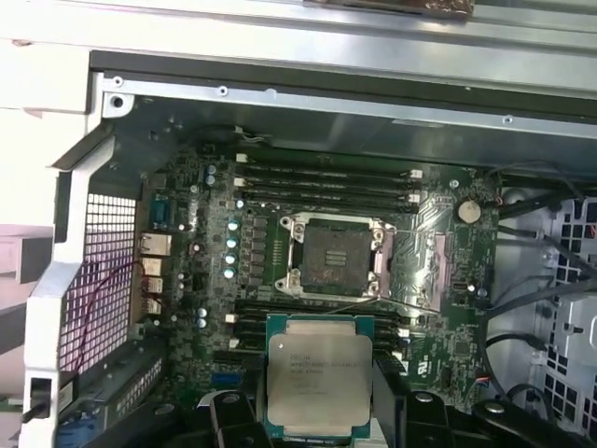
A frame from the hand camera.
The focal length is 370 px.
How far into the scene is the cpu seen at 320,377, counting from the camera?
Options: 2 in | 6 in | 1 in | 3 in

6 in

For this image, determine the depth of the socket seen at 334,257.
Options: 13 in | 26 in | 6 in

13 in

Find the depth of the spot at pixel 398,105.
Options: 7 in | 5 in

7 in

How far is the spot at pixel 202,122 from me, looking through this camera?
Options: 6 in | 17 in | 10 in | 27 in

10 in

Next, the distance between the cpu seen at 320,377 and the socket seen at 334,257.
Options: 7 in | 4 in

7 in

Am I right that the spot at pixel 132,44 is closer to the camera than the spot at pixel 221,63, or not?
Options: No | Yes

No

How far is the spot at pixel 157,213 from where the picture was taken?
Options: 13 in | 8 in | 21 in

13 in

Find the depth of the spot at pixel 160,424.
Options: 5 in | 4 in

4 in

